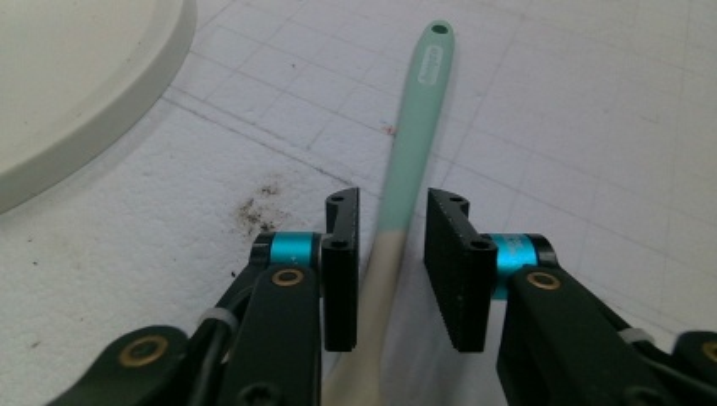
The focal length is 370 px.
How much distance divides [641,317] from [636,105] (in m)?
0.09

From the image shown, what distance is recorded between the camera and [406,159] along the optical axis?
0.13m

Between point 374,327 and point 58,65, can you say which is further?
point 58,65

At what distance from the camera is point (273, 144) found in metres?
0.13

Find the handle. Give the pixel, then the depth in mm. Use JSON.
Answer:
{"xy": [415, 134], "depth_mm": 134}

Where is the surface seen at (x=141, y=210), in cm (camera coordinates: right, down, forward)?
(-6.9, 0.2, 11.6)

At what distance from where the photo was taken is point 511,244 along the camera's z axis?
77 mm

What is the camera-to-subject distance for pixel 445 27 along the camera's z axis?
0.537 feet

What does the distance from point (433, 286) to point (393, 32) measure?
0.12m

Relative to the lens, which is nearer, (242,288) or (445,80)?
(242,288)

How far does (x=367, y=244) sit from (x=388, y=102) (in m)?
0.06

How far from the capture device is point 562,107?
0.481ft

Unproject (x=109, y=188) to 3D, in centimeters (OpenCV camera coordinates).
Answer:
(-8.2, -0.5, 12.0)

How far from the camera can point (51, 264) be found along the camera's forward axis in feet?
0.35

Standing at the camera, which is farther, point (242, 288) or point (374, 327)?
point (374, 327)

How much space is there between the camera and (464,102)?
14.6 centimetres

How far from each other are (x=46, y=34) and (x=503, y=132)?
0.589 feet

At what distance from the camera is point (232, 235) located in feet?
0.37
